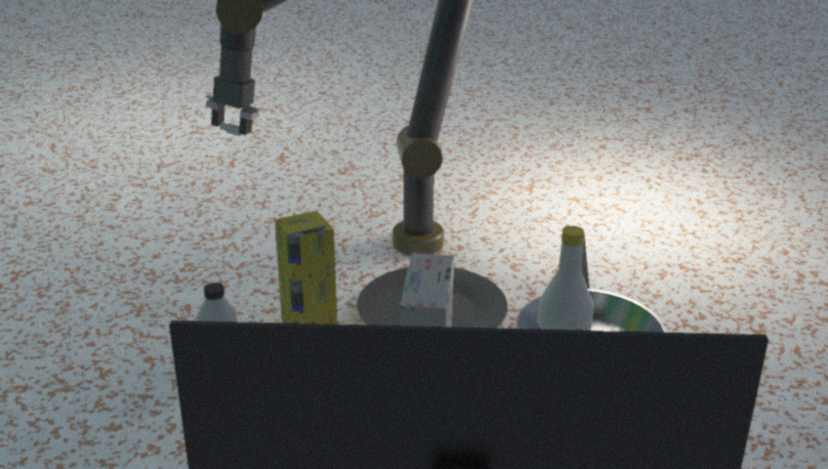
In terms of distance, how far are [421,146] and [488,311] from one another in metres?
0.324

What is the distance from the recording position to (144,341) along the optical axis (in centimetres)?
160.3

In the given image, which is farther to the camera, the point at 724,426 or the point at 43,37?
the point at 43,37

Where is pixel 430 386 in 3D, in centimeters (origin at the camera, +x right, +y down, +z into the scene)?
(1.5, 13.9, 89.0)

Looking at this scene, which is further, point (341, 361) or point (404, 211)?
point (404, 211)

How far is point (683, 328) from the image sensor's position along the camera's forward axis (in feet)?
5.396

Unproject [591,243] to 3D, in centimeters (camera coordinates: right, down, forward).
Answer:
(34.7, 1.8, 190.5)

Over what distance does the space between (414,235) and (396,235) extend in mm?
34

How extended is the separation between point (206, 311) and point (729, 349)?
2.739 ft

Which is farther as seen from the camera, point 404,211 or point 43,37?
point 43,37

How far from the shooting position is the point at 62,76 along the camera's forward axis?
275.0 cm

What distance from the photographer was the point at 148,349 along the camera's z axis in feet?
5.196

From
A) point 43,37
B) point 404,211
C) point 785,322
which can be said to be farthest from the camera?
point 43,37

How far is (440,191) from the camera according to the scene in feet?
6.909

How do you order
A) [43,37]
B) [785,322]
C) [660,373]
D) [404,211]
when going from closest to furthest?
[660,373] → [785,322] → [404,211] → [43,37]

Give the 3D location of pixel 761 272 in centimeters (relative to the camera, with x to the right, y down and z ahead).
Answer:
(64.6, 7.0, 181.2)

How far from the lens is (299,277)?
1.533 metres

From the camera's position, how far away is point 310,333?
0.868 metres

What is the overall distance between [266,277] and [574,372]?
3.285 feet

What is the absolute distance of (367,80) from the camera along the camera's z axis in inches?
107.68

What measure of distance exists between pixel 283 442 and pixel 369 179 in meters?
1.274

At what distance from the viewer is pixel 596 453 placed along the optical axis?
0.921m

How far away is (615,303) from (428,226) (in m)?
0.396
